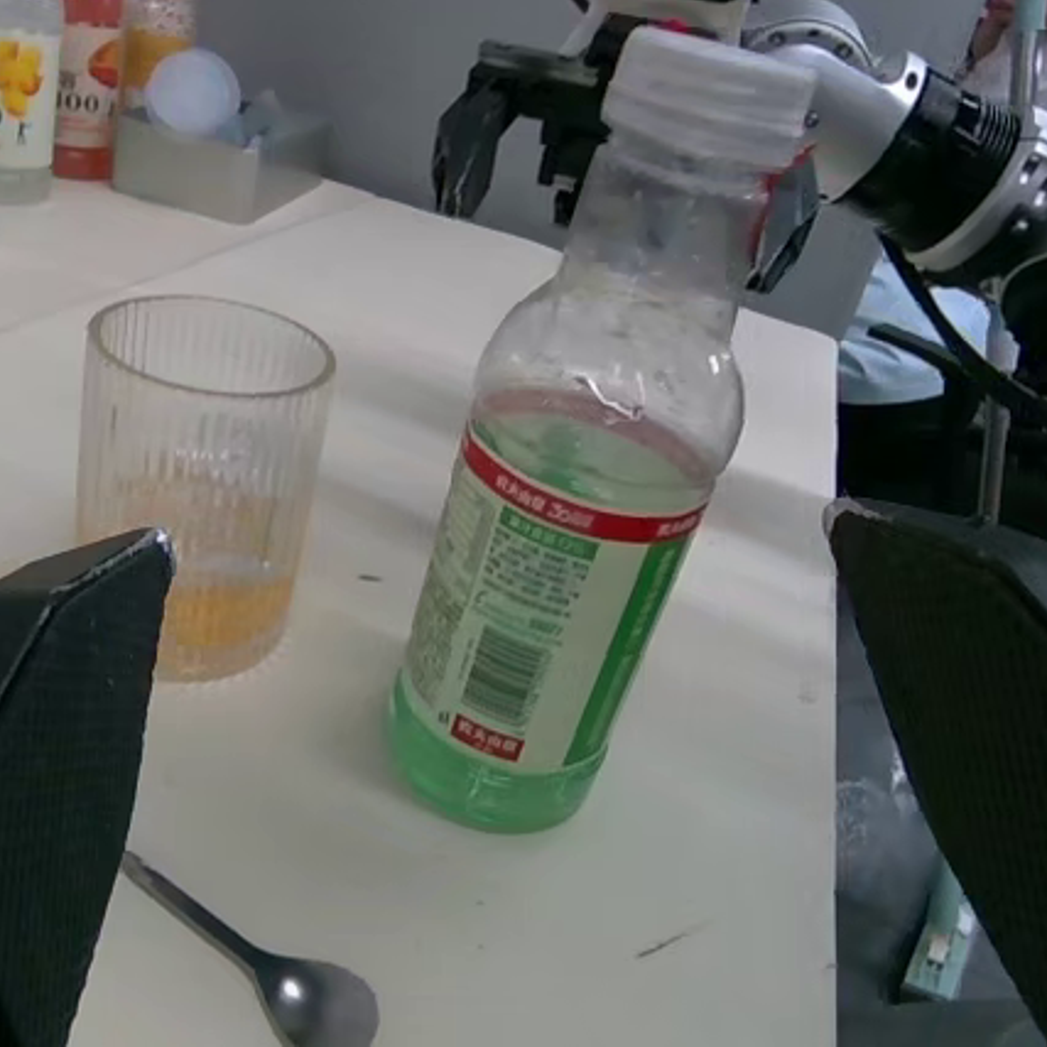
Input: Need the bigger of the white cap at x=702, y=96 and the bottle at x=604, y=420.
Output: The bottle.
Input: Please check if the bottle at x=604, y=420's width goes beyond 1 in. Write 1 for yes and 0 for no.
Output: 1
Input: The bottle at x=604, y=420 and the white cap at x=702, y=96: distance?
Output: 2.6 in.
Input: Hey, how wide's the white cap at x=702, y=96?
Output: 0.8 in.
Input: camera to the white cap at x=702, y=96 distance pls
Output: 7.4 in.
